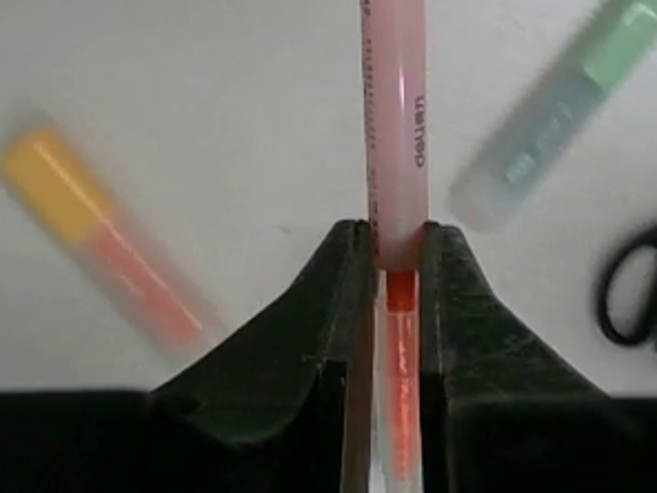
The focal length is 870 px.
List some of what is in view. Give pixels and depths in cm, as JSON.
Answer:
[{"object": "green highlighter", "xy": [564, 107], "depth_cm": 34.0}, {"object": "thin orange pen", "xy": [391, 25], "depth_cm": 12.9}]

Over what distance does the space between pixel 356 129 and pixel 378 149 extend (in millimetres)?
214

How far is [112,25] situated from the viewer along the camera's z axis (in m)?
0.344

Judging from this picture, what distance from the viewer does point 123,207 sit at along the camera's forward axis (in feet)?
1.163

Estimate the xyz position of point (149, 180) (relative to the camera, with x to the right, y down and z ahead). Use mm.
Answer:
(-70, -27, 354)

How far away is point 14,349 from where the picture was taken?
14.35 inches

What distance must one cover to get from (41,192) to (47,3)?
0.241 ft

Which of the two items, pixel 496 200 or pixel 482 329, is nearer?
pixel 482 329

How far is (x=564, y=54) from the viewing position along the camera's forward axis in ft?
1.137

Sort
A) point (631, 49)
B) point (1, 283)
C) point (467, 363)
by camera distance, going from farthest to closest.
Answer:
point (1, 283)
point (631, 49)
point (467, 363)

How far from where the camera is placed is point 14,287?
360 millimetres

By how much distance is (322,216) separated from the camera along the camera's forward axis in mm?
357

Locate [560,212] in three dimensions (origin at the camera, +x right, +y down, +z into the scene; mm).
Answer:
(97, -14, 357)

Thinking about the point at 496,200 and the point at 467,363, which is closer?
the point at 467,363

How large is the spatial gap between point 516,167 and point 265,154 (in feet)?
0.332

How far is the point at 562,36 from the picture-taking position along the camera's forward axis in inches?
13.61

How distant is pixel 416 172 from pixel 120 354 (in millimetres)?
250

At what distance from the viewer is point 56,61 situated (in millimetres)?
346
